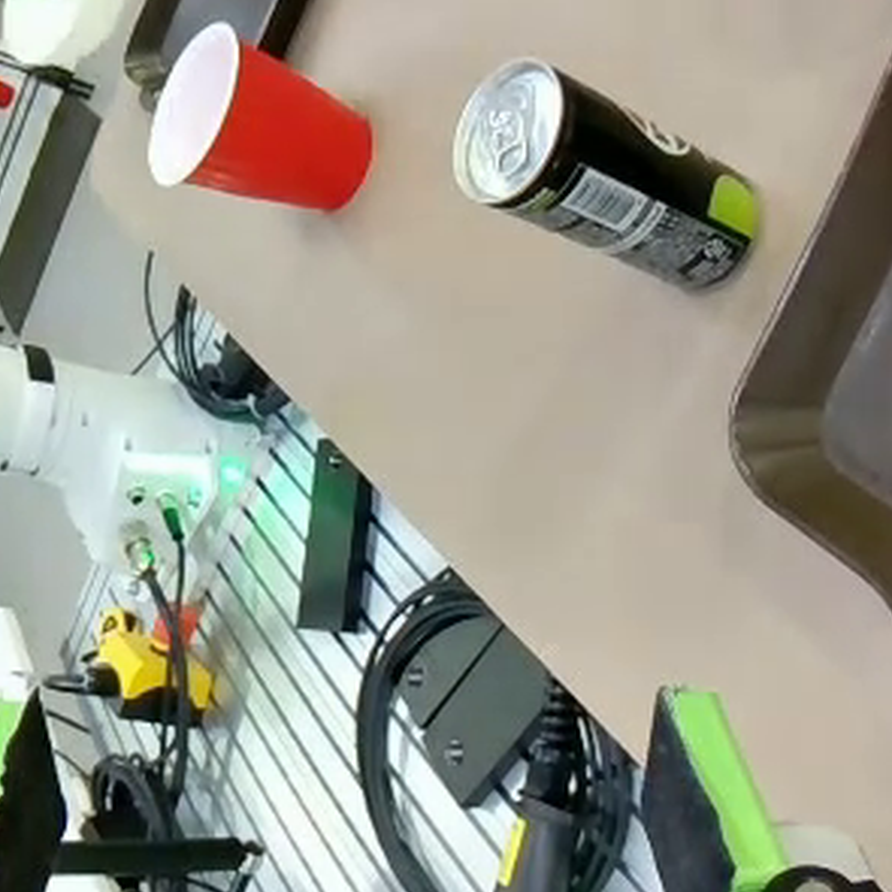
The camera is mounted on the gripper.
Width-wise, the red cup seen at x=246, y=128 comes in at 0.075 meters.
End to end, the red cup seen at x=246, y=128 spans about 0.122 meters.
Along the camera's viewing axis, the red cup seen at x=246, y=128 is 0.567 meters out.
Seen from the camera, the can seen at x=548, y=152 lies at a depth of 0.337 meters.
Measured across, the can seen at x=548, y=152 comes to 0.048 meters.
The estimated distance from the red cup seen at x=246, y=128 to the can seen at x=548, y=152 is 0.265 meters.
